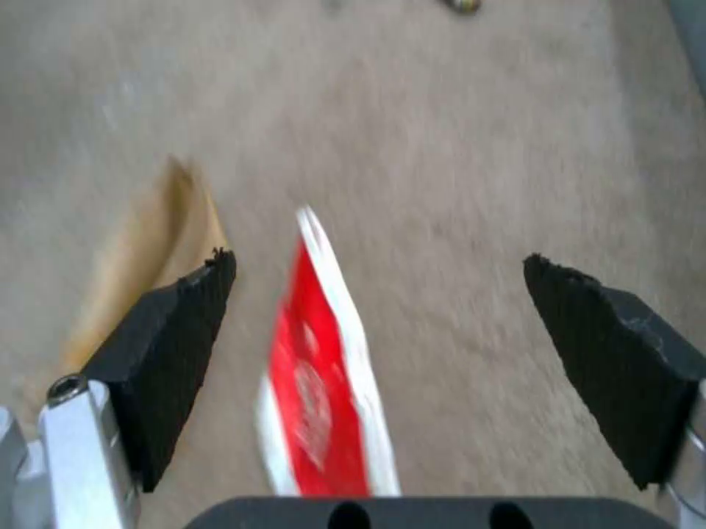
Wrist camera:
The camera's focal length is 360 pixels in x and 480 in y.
Euclidean the carton at pixel [317, 383]–the surface at [181, 88]: 33.9cm
Euclidean the surface at [400, 278]–the surface at [100, 159]: 30.2cm
Euclidean the surface at [316, 156]–the surface at [532, 59]: 39.0cm
Euclidean the surface at [471, 313]–the surface at [299, 409]: 17.0cm
